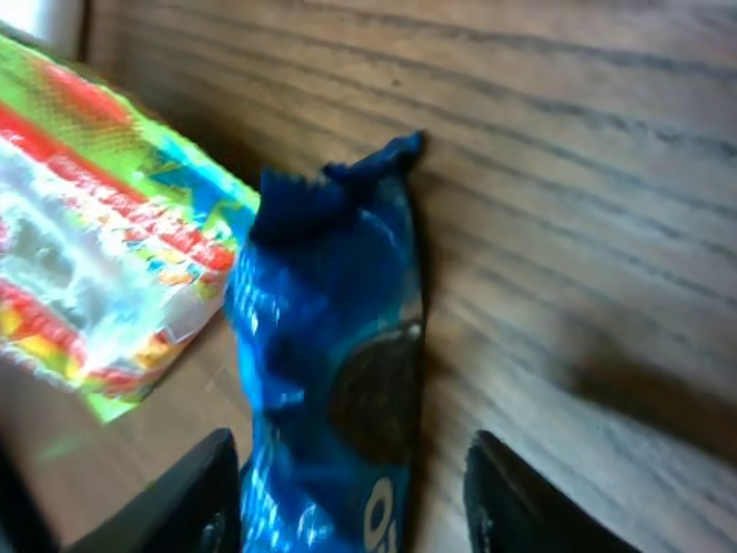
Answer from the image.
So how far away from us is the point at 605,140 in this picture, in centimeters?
Depth: 9 cm.

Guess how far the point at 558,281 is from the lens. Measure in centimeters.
Estimated at 10 cm.

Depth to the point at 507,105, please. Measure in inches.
It's 4 in away.

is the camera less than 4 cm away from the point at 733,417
no

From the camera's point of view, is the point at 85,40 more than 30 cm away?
no

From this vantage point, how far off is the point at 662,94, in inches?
About 3 in.

